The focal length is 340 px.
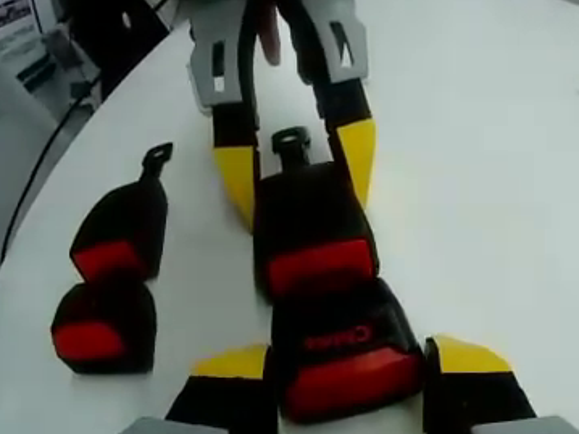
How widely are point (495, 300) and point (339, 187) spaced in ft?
0.290

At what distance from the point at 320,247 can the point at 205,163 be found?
15.6 cm

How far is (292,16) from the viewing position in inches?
6.47

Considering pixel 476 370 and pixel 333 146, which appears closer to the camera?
pixel 476 370

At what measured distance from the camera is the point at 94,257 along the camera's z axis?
0.161 m

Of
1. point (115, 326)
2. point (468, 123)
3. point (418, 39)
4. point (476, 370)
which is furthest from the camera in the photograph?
point (418, 39)

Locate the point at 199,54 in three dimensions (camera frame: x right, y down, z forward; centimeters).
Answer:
(-4.9, -8.3, 15.8)

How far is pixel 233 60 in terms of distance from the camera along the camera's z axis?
0.158m

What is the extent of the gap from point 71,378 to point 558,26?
0.760 meters

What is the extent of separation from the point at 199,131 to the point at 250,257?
17.3 centimetres

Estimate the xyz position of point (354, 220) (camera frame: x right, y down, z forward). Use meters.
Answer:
(0.026, 0.001, 0.137)

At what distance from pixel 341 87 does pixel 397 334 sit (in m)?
0.125

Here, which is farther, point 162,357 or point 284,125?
point 284,125

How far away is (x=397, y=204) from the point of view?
18.0 cm

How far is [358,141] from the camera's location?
17.5 centimetres

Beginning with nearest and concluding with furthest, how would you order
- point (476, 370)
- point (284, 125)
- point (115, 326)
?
1. point (476, 370)
2. point (115, 326)
3. point (284, 125)

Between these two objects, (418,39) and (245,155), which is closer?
(245,155)

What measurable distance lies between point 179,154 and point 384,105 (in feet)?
0.585

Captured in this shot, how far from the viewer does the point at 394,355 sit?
102 mm

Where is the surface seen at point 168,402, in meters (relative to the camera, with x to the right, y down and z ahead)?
(-0.054, 0.078, 0.123)

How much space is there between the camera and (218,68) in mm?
160

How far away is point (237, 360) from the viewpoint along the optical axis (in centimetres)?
9.7

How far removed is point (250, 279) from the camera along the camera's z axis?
0.537 feet
